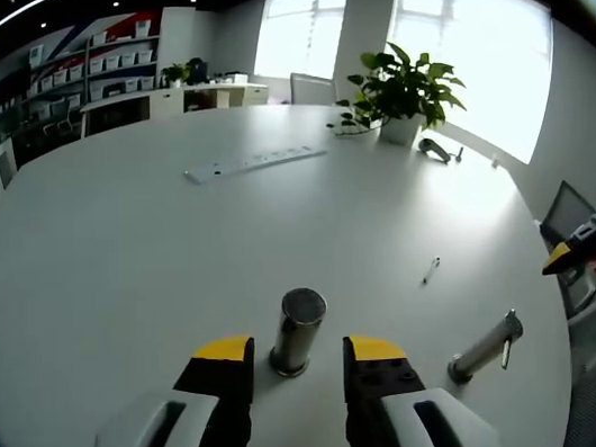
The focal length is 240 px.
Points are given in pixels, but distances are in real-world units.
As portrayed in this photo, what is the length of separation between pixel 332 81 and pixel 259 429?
194.9 centimetres

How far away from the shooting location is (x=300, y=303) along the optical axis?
9.8cm

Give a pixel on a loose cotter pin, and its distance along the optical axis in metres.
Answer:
(432, 268), 0.229 metres

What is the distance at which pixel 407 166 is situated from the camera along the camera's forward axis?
533mm

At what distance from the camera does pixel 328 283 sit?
196 millimetres

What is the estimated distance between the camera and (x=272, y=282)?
0.188m

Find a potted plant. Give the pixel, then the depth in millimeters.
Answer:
[404, 94], 629 millimeters

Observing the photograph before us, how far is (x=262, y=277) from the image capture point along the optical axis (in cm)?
19.0

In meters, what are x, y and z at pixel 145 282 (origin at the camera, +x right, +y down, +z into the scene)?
(-0.125, 0.047, 0.162)

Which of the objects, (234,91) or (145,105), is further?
(234,91)

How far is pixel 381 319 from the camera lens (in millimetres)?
170

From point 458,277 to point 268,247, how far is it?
0.215 meters

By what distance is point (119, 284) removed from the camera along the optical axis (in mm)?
153

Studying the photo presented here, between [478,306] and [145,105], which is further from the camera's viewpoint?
[145,105]

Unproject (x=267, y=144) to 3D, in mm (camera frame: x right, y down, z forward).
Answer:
(-64, -166, 480)

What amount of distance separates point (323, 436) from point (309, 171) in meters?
0.358

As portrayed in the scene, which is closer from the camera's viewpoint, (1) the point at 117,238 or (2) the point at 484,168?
(1) the point at 117,238

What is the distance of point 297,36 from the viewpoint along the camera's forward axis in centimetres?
271.4

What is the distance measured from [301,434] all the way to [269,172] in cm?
33.4
